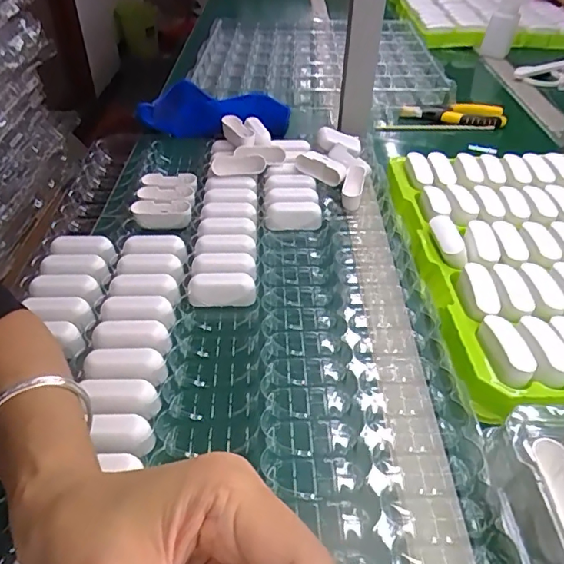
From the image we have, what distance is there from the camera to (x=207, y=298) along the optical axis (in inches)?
18.38

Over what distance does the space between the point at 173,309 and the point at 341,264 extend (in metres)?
0.180

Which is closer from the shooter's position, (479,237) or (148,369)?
(148,369)

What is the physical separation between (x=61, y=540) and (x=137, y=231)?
0.409 meters

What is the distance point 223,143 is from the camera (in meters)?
0.674

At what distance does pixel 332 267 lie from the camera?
507 millimetres

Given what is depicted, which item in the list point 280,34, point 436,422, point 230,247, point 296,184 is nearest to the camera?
point 436,422

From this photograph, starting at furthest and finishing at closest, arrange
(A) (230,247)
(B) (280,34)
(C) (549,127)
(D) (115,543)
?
(B) (280,34) > (C) (549,127) > (A) (230,247) > (D) (115,543)

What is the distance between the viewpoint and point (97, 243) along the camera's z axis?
513mm

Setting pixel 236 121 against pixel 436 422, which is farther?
pixel 236 121

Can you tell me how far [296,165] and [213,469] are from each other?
50.6 cm

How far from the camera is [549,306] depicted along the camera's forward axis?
444mm

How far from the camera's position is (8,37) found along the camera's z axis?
948mm

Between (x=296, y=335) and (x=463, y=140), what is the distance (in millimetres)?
542

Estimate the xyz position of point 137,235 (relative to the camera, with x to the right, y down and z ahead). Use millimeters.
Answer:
(-155, -50, 528)

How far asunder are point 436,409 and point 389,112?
61.4cm

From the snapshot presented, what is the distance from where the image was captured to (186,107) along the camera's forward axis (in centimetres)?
77.8

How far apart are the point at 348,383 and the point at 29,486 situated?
0.256m

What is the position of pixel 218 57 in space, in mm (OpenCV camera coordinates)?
(-135, -479, 1048)

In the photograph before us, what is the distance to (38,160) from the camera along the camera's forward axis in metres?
1.136

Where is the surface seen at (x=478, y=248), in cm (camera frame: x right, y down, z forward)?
(20.4, -3.5, 51.6)

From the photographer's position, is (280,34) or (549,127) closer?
(549,127)

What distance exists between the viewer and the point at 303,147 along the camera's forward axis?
0.670 meters
